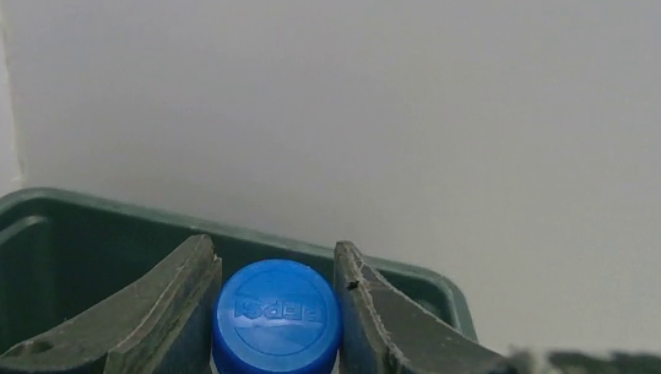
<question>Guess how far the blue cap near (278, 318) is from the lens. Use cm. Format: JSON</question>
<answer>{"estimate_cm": 11.0}</answer>
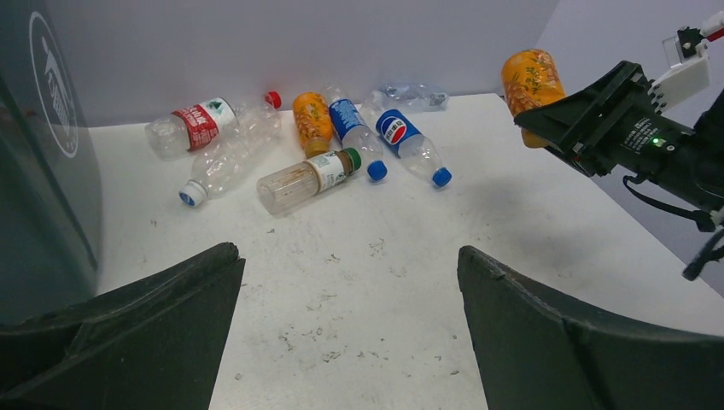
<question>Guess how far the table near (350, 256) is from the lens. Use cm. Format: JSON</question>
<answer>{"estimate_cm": 51.7}</answer>
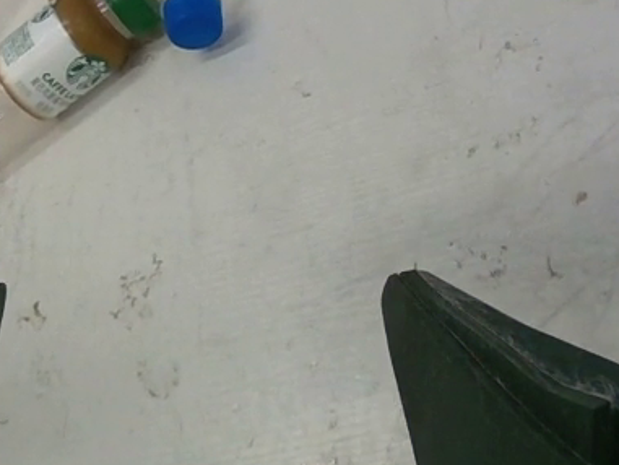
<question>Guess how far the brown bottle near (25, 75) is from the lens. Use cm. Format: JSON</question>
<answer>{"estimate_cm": 36.6}</answer>
